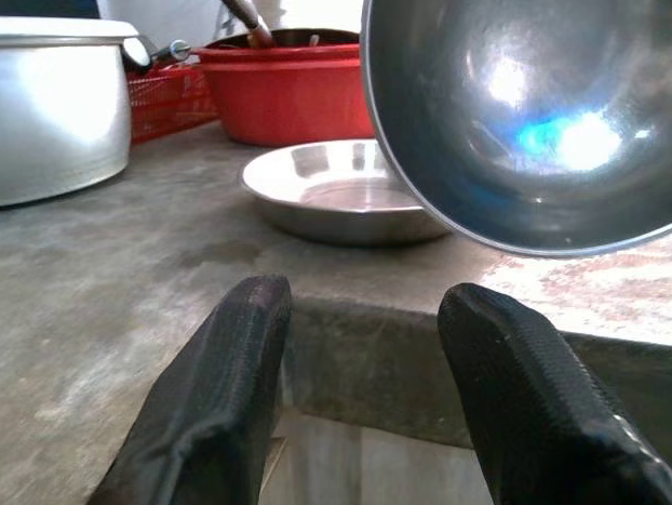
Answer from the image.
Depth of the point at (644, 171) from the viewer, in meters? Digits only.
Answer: 0.159
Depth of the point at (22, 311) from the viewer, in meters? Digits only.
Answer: 0.198
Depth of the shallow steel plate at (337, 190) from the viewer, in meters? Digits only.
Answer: 0.341
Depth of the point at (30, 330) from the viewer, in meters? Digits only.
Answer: 0.184
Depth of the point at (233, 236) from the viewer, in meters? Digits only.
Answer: 0.273
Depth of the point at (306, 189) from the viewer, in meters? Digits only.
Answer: 0.334
